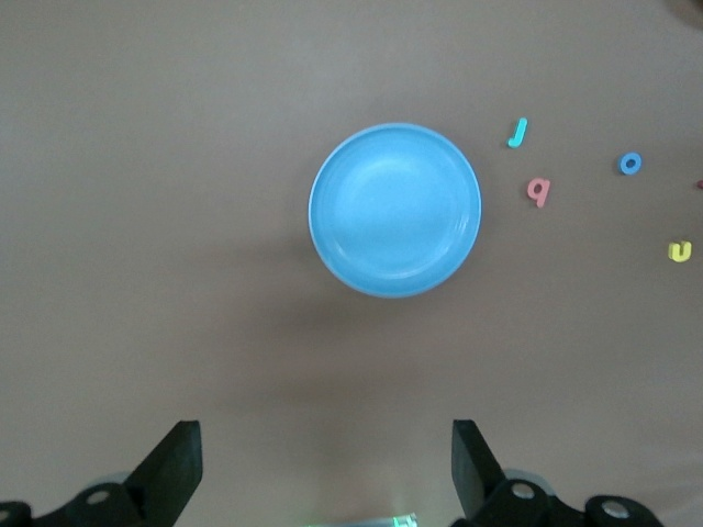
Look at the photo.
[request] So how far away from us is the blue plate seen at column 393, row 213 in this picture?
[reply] roughly 0.506 m
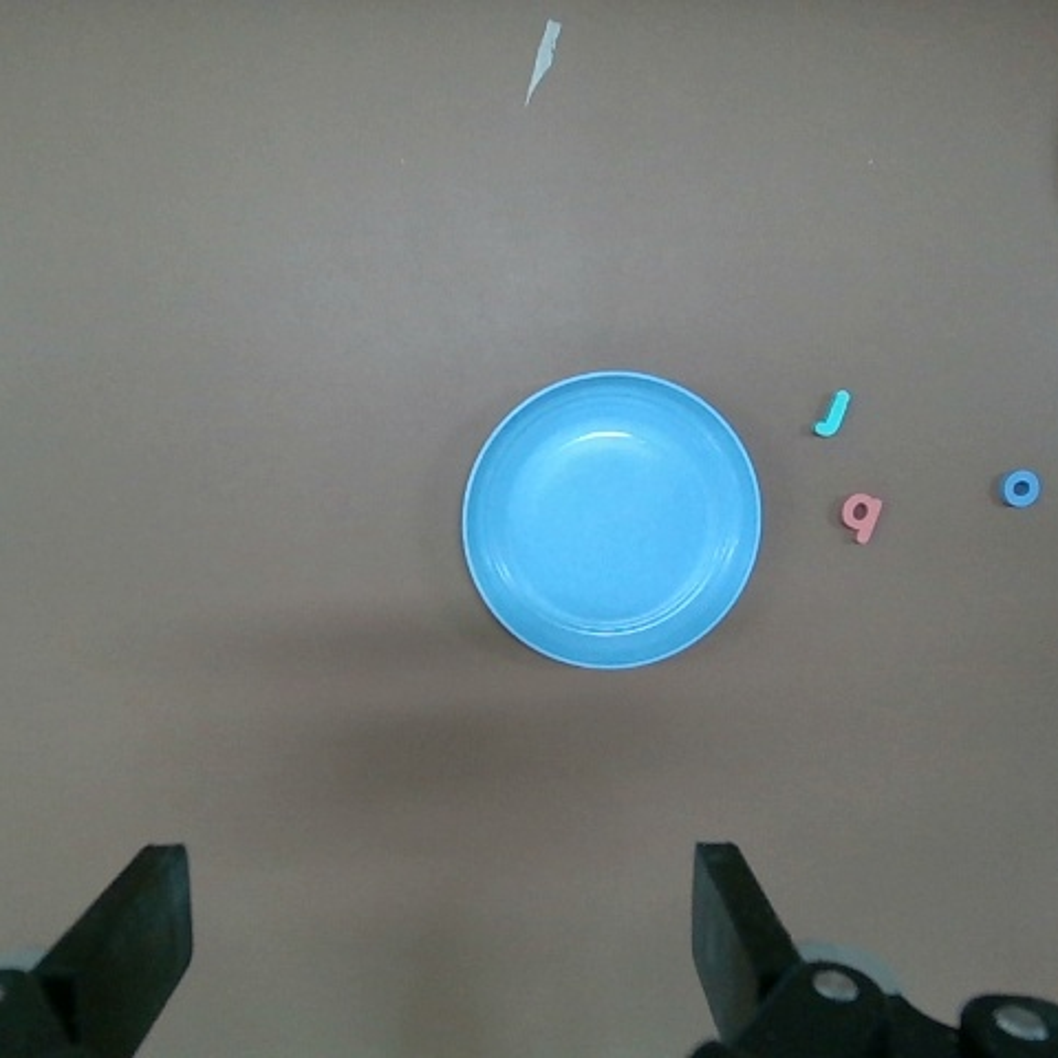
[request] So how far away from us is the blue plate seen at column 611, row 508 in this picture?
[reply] roughly 0.583 m
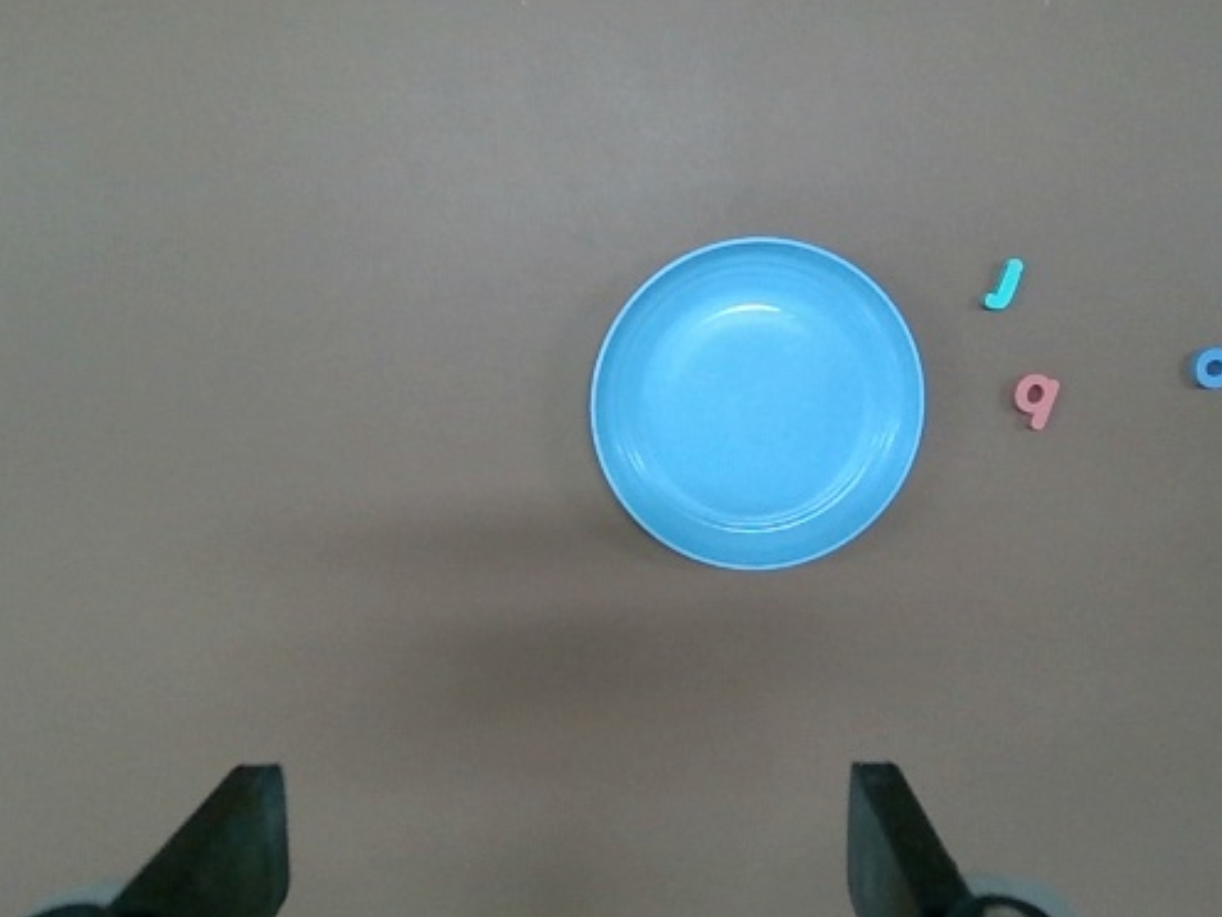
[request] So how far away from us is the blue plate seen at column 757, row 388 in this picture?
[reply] roughly 0.584 m
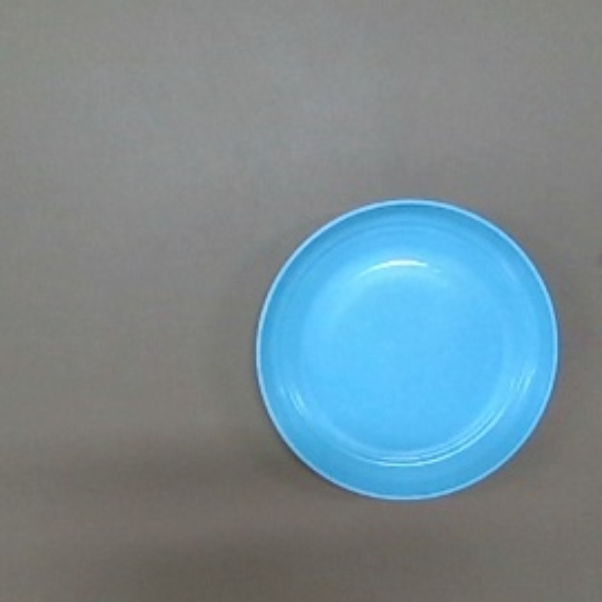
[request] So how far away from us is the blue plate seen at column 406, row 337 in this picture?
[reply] roughly 0.584 m
